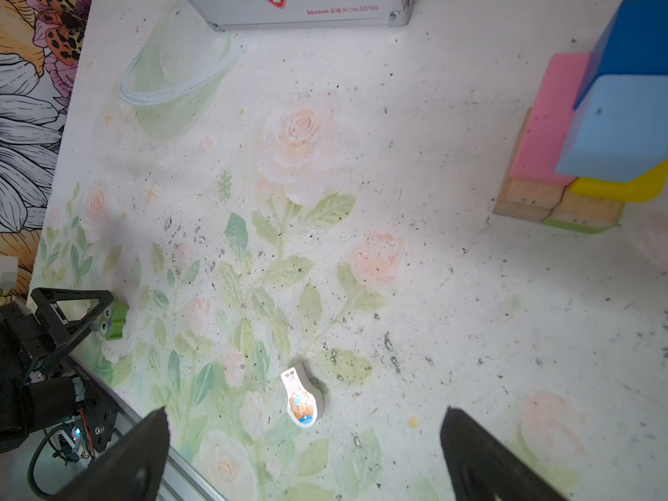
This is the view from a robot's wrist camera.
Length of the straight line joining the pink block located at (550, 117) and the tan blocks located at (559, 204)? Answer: 5 cm
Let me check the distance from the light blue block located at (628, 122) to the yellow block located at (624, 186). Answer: 4 cm
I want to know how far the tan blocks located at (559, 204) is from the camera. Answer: 18 cm
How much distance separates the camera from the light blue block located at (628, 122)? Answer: 13 cm
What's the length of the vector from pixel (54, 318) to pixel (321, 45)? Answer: 40 cm
